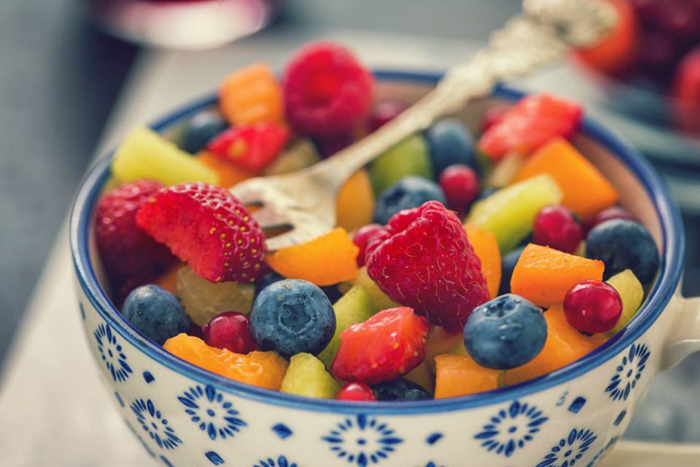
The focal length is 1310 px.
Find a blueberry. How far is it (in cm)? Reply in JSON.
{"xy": [292, 318], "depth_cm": 22.4}
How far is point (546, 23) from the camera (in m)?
0.315
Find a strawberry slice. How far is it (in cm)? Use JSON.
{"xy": [206, 231], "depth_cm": 23.9}
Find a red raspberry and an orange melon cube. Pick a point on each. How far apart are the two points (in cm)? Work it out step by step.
Red raspberry: at (427, 265), depth ≈ 23.1 cm
Orange melon cube: at (230, 361), depth ≈ 22.1 cm
Gap in the image plane ≈ 3.7 cm
Depth gap = 23.1 - 22.1 = 1.0 cm
Distance = sqrt(gap in the image plane^2 + depth gap^2) = sqrt(3.7^2 + 1.0^2) = 3.8 cm
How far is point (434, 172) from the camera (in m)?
0.288
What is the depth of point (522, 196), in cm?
26.2
